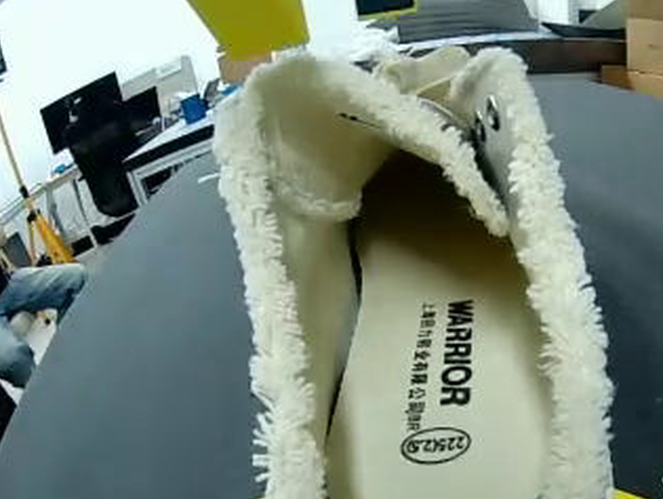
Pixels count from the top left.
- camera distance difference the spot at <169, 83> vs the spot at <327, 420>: 283.1 cm
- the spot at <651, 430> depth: 9.9 cm
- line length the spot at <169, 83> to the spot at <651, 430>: 338.5 cm
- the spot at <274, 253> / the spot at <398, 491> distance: 5.8 cm
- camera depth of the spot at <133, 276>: 31.4 cm
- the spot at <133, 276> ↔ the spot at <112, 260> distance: 7.5 cm
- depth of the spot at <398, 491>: 8.5 cm
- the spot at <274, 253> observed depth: 9.6 cm
